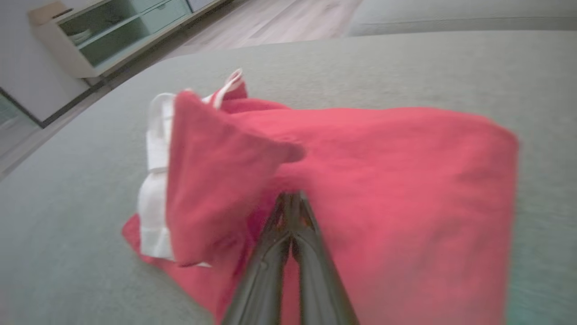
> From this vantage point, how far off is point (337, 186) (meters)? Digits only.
0.098
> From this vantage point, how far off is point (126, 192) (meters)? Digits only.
0.199
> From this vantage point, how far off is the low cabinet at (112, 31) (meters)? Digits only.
1.554
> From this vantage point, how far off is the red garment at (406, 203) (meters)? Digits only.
0.085
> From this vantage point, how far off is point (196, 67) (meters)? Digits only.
0.362
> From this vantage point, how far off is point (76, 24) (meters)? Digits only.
1.397
